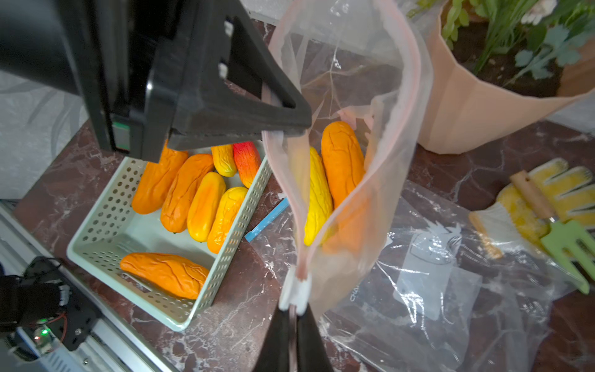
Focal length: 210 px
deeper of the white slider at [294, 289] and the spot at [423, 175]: The spot at [423, 175]
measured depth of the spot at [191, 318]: 30.5 cm
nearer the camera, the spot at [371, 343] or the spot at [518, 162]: The spot at [371, 343]
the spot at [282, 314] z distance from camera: 8.0 cm
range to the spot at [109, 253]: 38.5 cm
